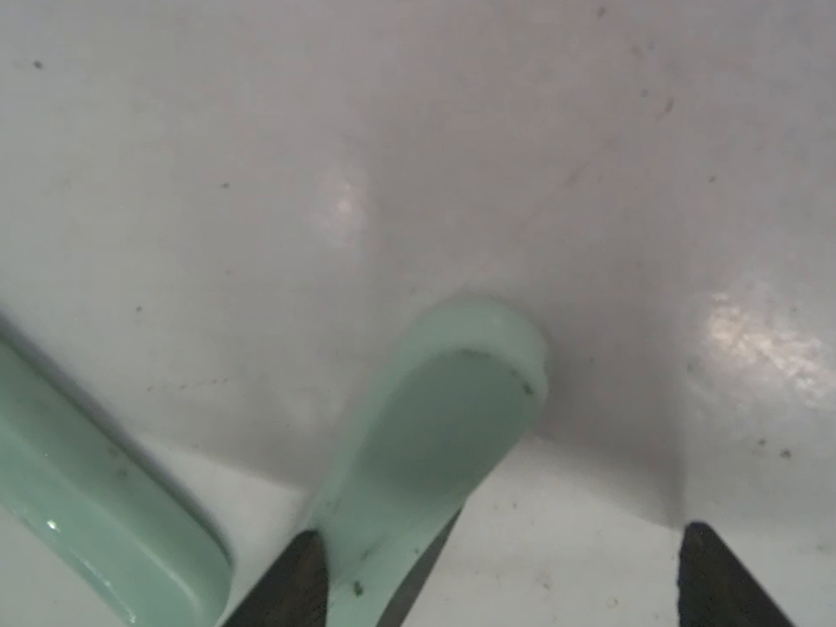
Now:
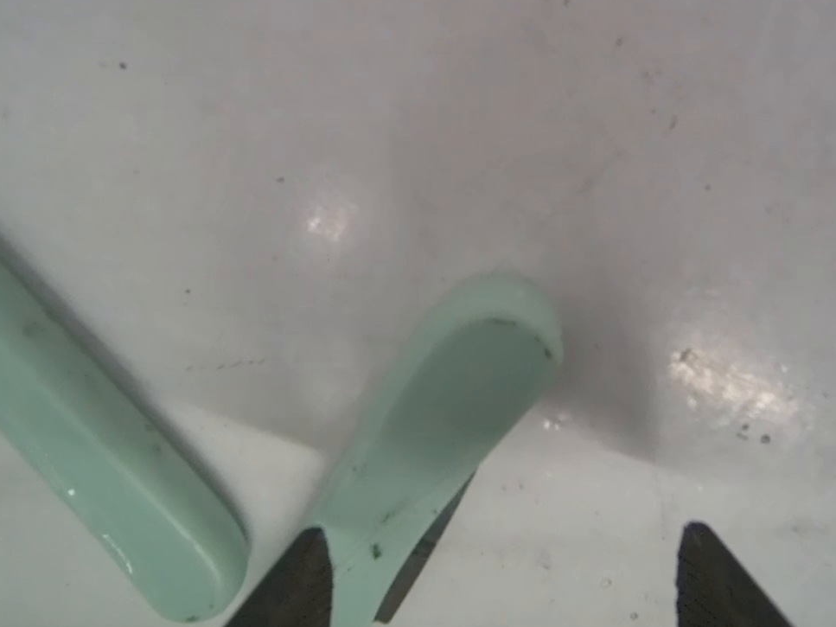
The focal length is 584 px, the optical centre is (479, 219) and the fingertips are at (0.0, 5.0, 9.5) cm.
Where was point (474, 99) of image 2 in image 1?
[436, 88]
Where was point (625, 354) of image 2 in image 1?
[623, 367]
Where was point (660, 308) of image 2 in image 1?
[662, 315]
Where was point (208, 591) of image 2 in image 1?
[189, 619]
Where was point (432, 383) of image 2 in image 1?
[406, 409]
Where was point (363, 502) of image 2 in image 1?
[341, 538]
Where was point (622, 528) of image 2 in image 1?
[627, 547]
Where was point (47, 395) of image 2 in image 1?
out of view
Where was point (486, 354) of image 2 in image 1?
[459, 387]
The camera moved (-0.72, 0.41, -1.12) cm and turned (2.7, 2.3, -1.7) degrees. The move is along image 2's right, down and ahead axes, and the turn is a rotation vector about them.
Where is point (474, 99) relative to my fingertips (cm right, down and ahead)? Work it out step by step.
In image 1: (436, 88)
Lens distortion: small
Corrected for the turn = (436, 88) rotated by (-2.7, -2.3, 1.7) degrees = (416, 115)
Disparity in x = 416 − 474 = -58 px
Pixels from centre = 416 − 479 = -63 px
Depth = (focal length × move right − pixels from centre × move ahead) ÷ disparity = (584 × (-0.72) − (-63) × (-1.12)) ÷ (-58) = (-420.48 − 70.56) ÷ (-58) = -491.04 ÷ (-58) = 8.5 cm
Right of the camera = (x − centre x) × depth ÷ focal length = (474 − 479) × 8.5 ÷ 584 = -0.1 cm
Down from the camera = (y − centre y) × depth ÷ focal length = (99 − 219) × 8.5 ÷ 584 = -1.7 cm
From the fingertips = (right, down, depth) − fingertips = (-0.1, -1.7, 8.5) − (0.0, 5.0, 9.5) = (-0.1, -6.7, -1.0) cm
Would the fingertips close on that exact spot? no
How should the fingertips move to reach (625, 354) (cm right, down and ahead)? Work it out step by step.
In image 1: (623, 367)
Lens distortion: small
Corrected for the turn = (623, 367) rotated by (-2.7, -2.3, 1.7) degrees = (595, 399)
Disparity in y = 399 − 354 = 45 px
Pixels from centre = 399 − 219 = 180 px
Depth = (focal length × move down − pixels from centre × move ahead) ÷ disparity = (584 × 0.41 − 180 × (-1.12)) ÷ 45 = (239.44 − (-201.6)) ÷ 45 = 441.04 ÷ 45 = 9.8 cm
Right of the camera ≈ 2.4 cm
Down from the camera ≈ 2.1 cm
From the fingertips = (right, down, depth) − fingertips = (2.4, 2.1, 9.8) − (0.0, 5.0, 9.5) = (2.4, -2.9, 0.3) cm
Would the fingertips close on that exact spot? no
